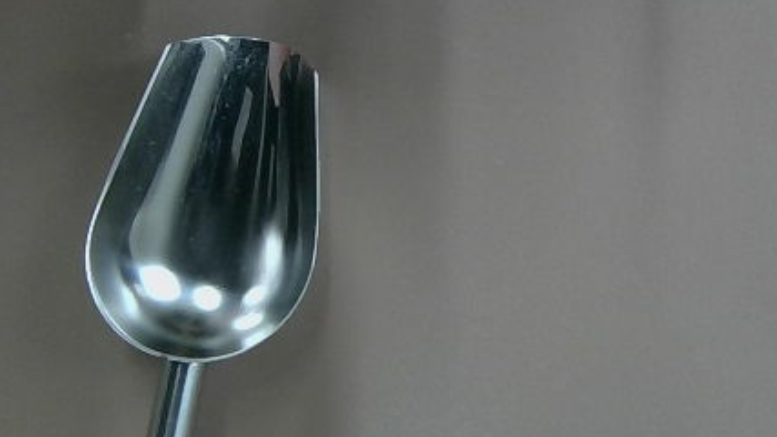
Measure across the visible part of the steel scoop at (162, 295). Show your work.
True span ≈ 8.2 cm
Opposite edges: (86, 265), (267, 338)
Apparent span = sqrt((267 - 86)^2 + (338 - 265)^2) = 195 px
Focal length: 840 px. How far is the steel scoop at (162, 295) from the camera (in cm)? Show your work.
Depth = focal length * true span / apparent span = 840 * 8.2 / 195 = 35.3 cm
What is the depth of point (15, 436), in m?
0.403
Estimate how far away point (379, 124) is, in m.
0.399
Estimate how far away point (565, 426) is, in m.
0.405
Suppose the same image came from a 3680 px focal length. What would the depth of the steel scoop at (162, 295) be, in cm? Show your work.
Depth = focal length * true span / apparent span = 3680 * 8.2 / 195 = 154.7 cm
